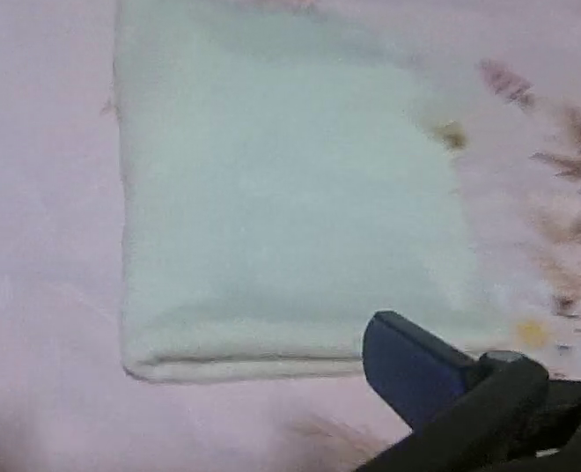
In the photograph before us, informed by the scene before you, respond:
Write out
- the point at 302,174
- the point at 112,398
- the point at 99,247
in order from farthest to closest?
1. the point at 302,174
2. the point at 99,247
3. the point at 112,398

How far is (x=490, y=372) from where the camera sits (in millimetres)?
105

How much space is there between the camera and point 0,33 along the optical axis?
0.392m

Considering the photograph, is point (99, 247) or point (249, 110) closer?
point (99, 247)

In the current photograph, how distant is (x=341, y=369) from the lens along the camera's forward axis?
0.294m

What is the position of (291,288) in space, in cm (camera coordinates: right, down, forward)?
(0.1, 2.5, 30.8)

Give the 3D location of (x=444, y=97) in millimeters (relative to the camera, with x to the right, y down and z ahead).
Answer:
(120, -101, 476)

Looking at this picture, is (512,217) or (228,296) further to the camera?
(512,217)

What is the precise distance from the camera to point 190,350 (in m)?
0.265

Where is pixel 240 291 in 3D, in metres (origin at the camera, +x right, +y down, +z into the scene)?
(-0.022, 0.025, 0.293)

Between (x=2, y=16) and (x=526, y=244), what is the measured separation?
38.5cm

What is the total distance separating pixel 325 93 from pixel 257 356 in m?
0.205

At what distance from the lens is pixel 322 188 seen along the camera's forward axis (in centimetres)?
36.5

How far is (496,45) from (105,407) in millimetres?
476

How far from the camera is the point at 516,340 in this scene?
337 mm

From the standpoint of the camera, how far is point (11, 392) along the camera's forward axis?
0.795ft

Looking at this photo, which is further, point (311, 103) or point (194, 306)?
point (311, 103)

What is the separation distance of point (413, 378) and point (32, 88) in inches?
12.70

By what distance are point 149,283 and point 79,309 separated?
0.035m

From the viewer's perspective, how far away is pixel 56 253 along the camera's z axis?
11.59 inches

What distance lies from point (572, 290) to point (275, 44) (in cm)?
26.1

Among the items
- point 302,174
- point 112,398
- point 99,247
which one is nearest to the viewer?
point 112,398

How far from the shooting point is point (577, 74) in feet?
1.877
